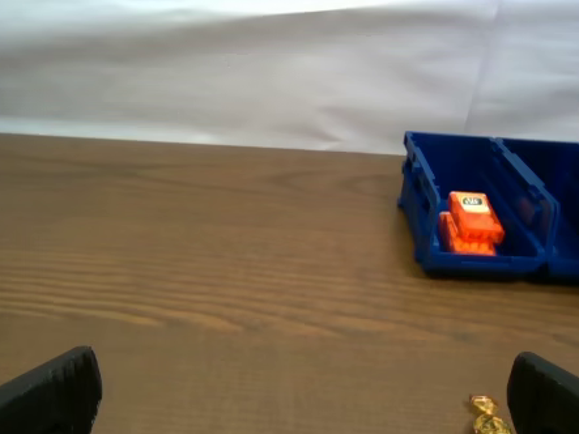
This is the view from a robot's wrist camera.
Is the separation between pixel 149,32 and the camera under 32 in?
Yes
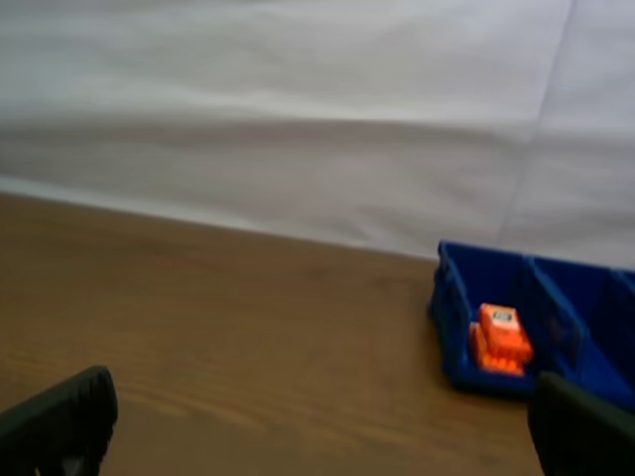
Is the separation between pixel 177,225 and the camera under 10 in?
No
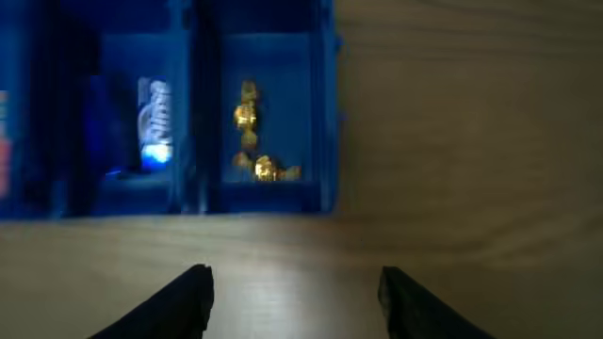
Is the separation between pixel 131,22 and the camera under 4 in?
No
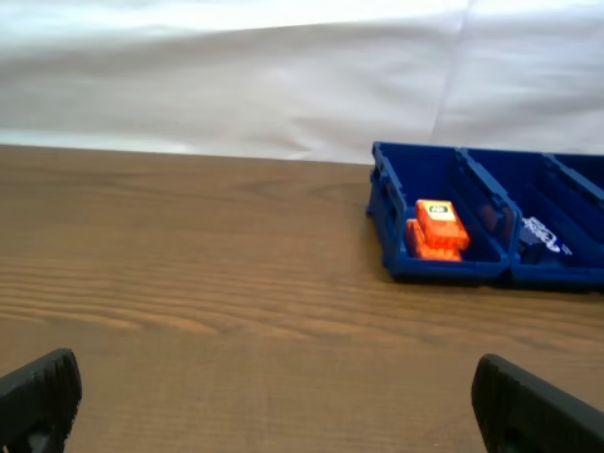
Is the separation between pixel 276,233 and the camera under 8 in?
No
